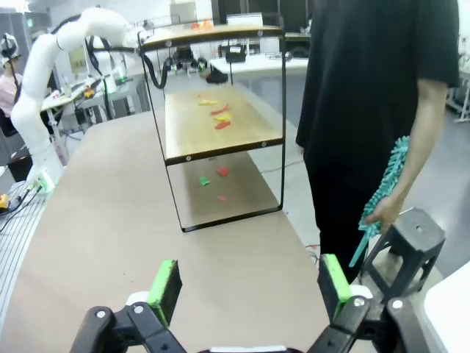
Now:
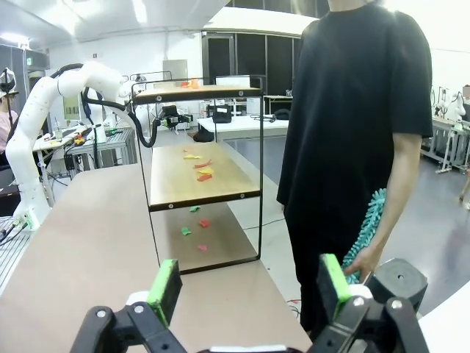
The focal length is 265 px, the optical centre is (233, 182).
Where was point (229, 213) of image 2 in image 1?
[249, 160]
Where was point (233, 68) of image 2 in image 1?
[243, 5]
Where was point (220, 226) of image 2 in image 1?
[240, 174]
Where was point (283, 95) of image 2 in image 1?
[297, 33]
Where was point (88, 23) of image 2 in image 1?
out of view
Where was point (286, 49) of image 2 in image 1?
out of view
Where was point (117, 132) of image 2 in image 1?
[127, 80]
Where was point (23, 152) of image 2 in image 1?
[29, 115]
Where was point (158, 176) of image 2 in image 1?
[173, 126]
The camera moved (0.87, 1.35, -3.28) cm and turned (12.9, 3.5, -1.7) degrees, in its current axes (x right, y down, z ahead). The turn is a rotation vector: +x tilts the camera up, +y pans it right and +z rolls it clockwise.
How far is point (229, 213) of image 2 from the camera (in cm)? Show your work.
In image 1: (249, 160)
Lens distortion: small
Without the rotation = (249, 160) rotated by (-12.9, -3.5, 1.7) degrees = (233, 220)
Disparity in y = 220 - 213 = 7 px, too small to triangulate
Depth by eye ≈ 73.4 cm
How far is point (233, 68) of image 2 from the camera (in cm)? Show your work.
In image 1: (243, 5)
Lens distortion: too large to triangulate
Depth by eye ≈ 589.6 cm
